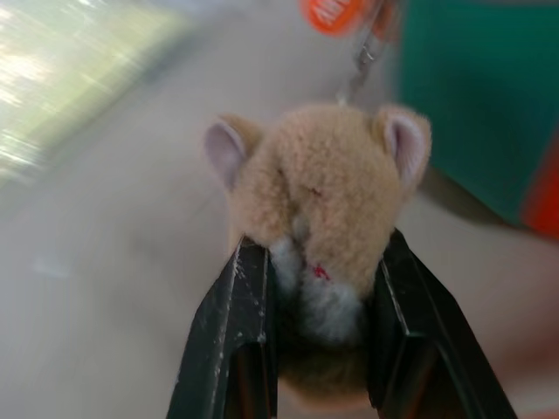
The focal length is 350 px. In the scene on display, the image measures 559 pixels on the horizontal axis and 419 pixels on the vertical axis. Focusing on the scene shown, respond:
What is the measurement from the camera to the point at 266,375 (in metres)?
0.061

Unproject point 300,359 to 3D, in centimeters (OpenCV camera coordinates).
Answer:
(0.4, 3.2, 7.3)

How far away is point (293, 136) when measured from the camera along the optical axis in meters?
0.074

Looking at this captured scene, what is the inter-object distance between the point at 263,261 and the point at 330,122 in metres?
0.033

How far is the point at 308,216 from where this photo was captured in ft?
0.227

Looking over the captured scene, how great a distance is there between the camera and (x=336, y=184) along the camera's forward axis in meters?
0.067

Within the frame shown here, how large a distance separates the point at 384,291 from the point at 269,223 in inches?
1.02

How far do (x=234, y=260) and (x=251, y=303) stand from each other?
0.011 meters

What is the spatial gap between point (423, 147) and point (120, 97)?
0.771 feet

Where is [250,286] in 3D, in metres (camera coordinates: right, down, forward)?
(-0.005, 0.014, 0.065)

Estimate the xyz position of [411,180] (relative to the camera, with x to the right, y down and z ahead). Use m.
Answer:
(0.028, -0.007, 0.073)

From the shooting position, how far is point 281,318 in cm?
7.3

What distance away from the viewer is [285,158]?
0.241 feet

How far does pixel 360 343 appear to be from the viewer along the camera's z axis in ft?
0.231

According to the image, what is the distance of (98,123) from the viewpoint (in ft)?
0.764

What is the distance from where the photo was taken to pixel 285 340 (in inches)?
2.88

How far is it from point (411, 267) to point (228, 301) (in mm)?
36

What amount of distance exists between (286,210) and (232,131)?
0.078 feet
